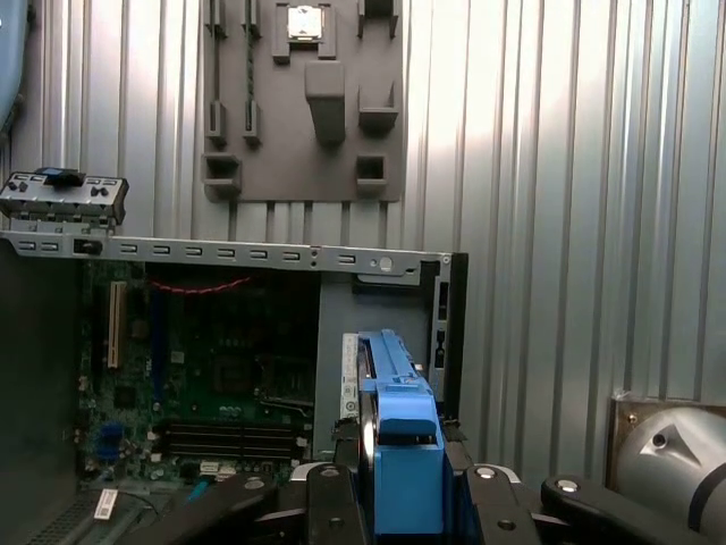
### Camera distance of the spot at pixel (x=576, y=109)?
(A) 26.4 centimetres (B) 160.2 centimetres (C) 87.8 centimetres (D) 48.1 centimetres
D

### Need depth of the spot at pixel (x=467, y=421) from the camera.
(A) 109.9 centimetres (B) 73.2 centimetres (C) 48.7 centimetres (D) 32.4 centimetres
C

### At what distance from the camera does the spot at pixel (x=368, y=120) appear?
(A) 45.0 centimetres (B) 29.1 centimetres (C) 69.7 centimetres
A

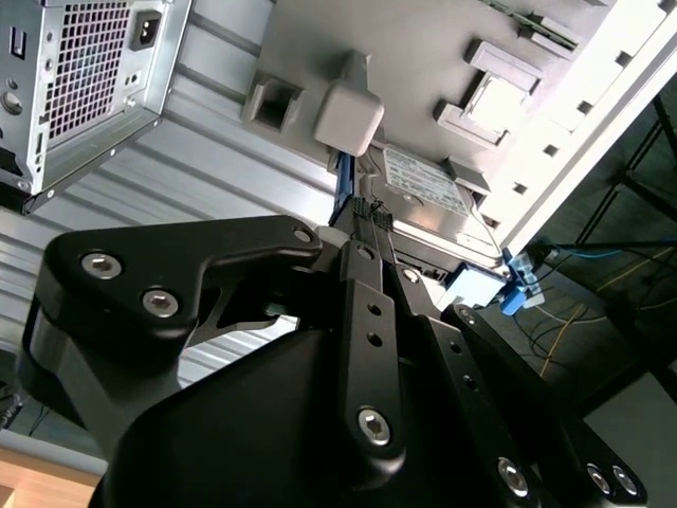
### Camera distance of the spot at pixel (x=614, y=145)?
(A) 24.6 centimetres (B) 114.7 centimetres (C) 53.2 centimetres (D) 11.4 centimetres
B

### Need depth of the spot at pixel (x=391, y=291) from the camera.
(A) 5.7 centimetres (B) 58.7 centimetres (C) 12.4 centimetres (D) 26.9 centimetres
C

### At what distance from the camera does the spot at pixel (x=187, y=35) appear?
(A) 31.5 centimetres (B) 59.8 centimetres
A

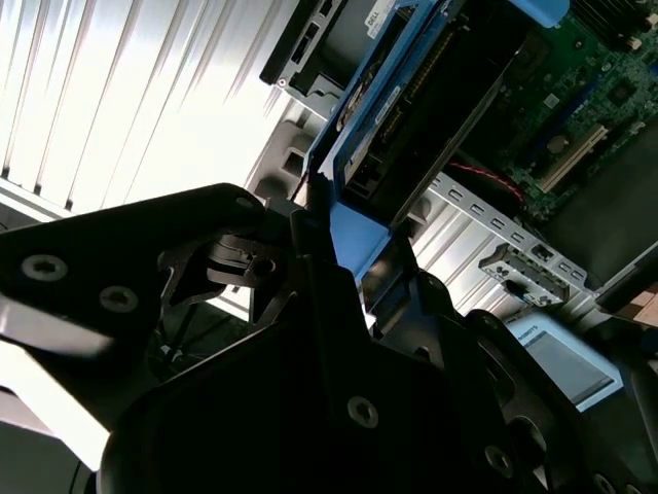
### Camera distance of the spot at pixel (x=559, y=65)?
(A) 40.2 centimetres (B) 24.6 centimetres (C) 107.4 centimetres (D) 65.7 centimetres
A

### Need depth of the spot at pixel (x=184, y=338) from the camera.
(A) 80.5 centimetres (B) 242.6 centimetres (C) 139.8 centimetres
C

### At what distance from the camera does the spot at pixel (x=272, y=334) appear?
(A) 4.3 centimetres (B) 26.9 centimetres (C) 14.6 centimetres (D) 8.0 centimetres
D

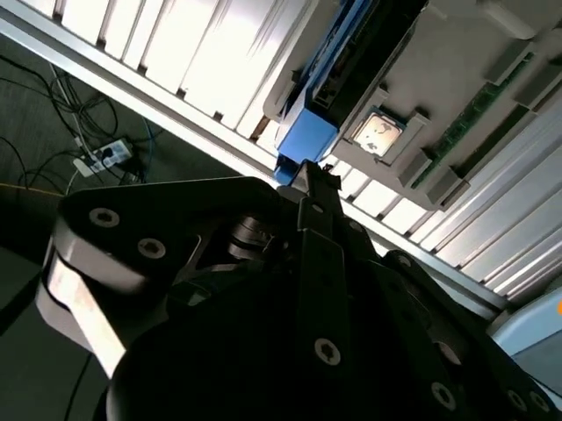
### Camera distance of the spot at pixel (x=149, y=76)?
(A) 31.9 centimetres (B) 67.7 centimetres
A

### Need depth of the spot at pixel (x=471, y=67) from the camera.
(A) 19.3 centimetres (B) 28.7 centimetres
B

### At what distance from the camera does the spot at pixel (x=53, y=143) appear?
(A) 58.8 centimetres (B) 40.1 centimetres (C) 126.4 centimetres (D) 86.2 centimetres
C

